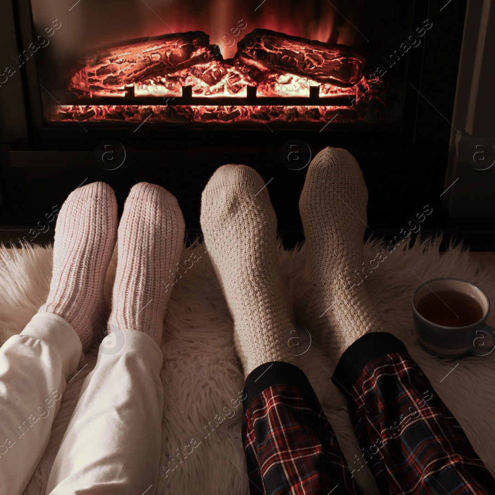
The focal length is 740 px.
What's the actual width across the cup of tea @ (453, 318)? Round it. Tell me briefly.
Somewhere near 10 centimetres.
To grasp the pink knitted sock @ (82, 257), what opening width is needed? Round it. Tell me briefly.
8 centimetres or so.
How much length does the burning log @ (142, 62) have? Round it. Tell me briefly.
About 25 centimetres.
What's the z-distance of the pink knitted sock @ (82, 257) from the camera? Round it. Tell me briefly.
99 centimetres, roughly.
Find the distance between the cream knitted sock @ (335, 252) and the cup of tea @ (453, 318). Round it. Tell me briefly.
18 centimetres or so.
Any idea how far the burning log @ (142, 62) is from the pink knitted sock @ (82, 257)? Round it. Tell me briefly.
That's roughly 39 centimetres.
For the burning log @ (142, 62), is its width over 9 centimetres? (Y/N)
N.
